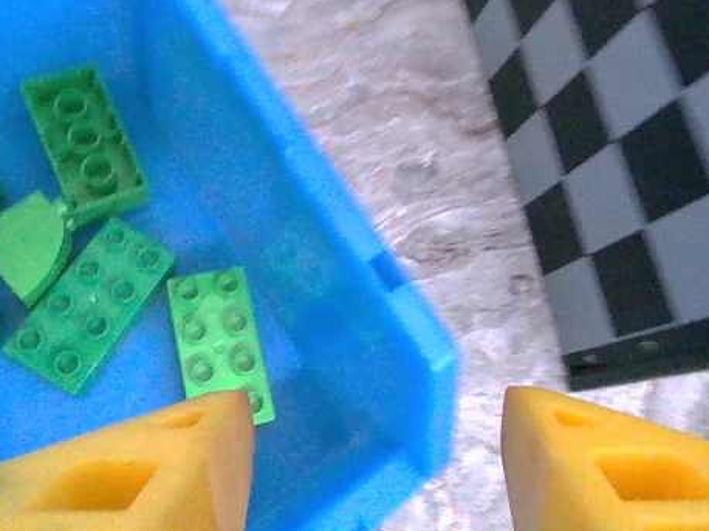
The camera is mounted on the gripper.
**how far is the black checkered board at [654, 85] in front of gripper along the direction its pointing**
0.167 meters.

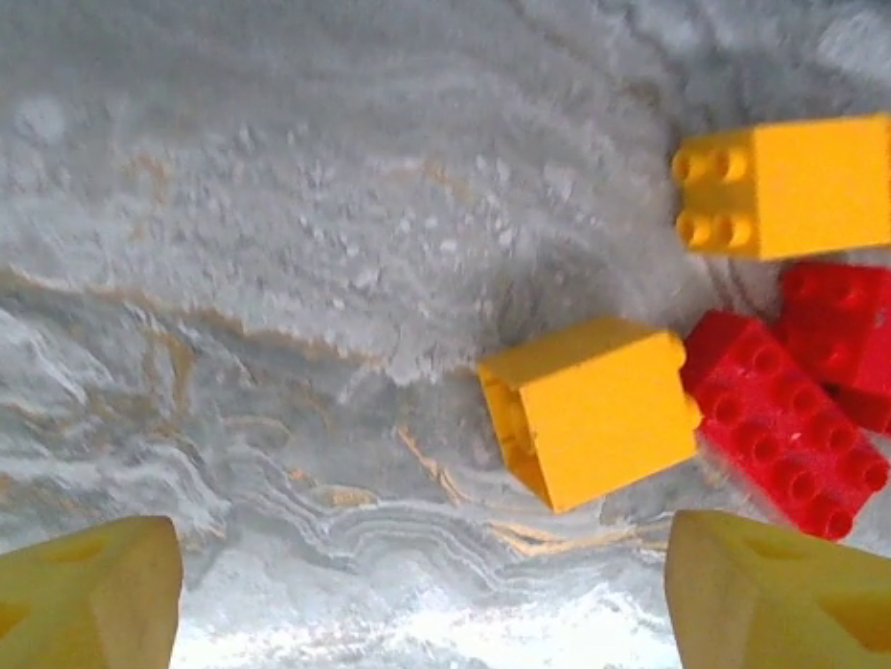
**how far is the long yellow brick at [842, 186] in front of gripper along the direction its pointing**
0.104 meters.

